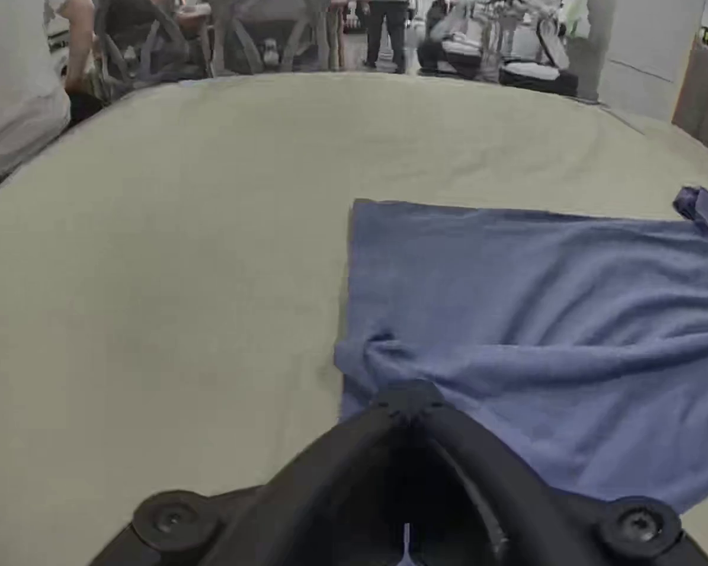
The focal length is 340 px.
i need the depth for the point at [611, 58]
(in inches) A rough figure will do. 75 inches
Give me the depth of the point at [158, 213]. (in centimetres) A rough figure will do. 35 centimetres
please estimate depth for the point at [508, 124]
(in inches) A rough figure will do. 22 inches
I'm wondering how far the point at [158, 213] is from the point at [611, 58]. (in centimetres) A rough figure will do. 346 centimetres
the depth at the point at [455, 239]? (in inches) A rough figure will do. 12 inches
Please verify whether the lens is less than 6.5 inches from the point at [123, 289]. no
